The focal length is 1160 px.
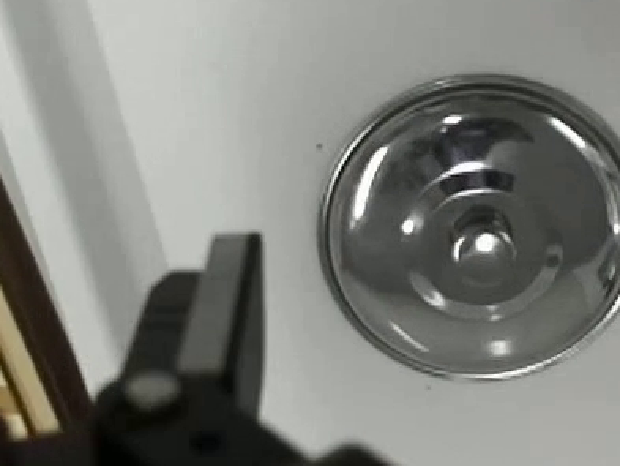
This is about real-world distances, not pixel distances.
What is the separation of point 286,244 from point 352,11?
0.237 ft

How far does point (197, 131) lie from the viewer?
0.336 m

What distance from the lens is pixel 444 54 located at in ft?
1.055

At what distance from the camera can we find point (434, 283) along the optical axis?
34.2 centimetres

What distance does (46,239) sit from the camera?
327 millimetres

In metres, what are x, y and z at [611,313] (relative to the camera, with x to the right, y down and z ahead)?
(0.087, 0.023, 0.335)

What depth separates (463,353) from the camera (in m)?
0.347

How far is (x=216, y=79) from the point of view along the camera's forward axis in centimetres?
33.0

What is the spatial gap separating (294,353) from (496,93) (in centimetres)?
10.1

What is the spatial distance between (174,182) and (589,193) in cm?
12.0

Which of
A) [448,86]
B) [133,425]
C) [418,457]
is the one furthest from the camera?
[418,457]

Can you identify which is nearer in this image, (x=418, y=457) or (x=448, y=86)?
(x=448, y=86)

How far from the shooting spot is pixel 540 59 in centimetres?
31.9

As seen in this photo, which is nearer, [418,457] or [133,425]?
[133,425]

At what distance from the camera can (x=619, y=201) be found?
0.327m

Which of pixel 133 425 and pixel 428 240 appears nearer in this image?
pixel 133 425

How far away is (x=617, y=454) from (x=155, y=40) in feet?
0.620

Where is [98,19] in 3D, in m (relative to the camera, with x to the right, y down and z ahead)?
(-0.060, -0.061, 0.327)

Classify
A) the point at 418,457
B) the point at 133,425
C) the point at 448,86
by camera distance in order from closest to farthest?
the point at 133,425 → the point at 448,86 → the point at 418,457

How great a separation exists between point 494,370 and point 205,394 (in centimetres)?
23.9

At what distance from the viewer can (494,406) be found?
1.179 feet

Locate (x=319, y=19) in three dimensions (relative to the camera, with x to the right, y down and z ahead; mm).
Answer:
(3, -60, 321)

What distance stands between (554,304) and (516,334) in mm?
15
